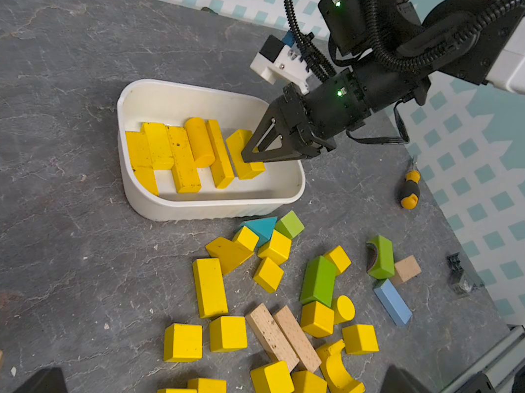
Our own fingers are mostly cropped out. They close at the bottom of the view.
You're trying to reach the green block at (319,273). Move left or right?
right
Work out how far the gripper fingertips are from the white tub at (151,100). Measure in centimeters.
37.0 centimeters
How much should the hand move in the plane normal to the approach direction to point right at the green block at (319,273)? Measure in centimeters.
right 13.4 centimeters / down 18.9 centimeters
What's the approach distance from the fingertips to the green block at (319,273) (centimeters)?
29.0 centimeters
